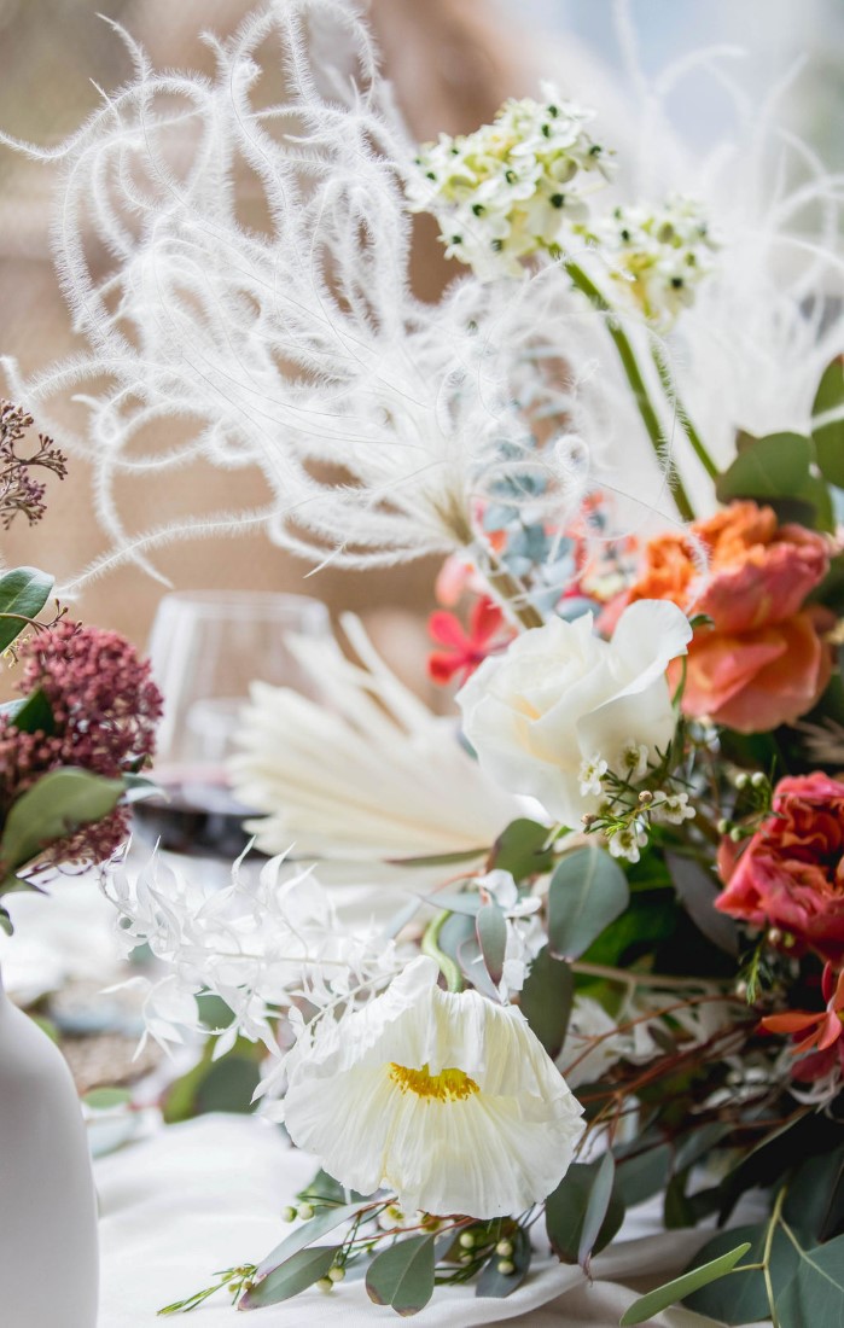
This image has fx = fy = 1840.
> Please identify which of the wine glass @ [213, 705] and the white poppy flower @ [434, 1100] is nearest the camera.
the white poppy flower
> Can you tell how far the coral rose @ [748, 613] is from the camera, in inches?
~23.2 inches
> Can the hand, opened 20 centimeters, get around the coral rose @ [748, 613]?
yes
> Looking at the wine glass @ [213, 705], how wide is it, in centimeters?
~7.5 centimeters
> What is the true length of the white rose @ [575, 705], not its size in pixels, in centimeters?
~7.0 centimeters
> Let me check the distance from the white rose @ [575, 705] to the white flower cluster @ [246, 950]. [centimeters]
~11.4 centimeters
